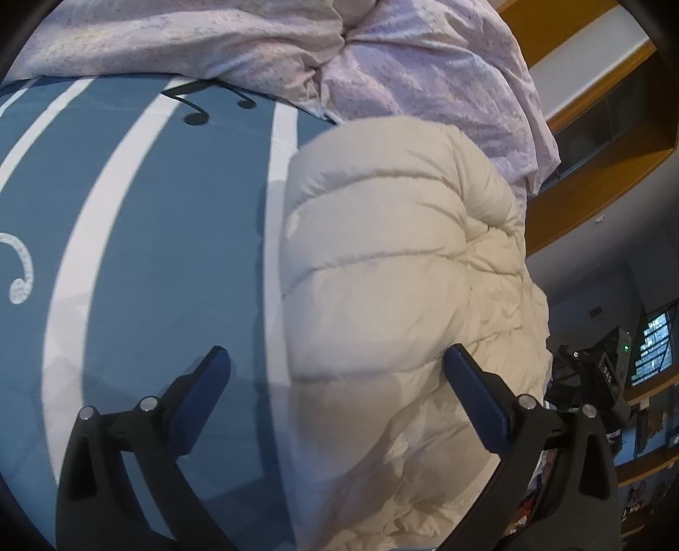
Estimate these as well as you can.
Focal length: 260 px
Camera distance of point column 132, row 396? 0.087 metres
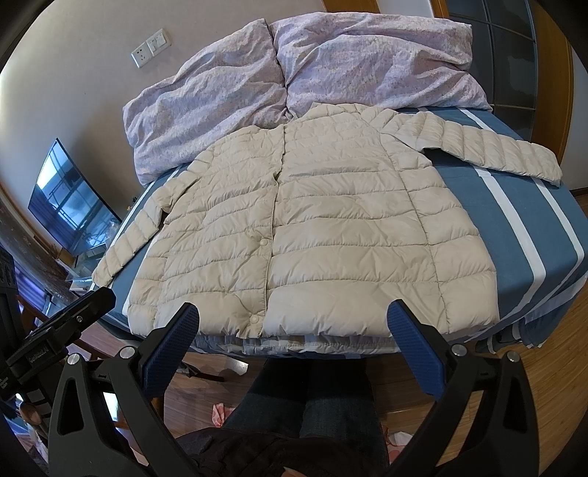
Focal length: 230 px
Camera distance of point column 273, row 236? 0.293 metres
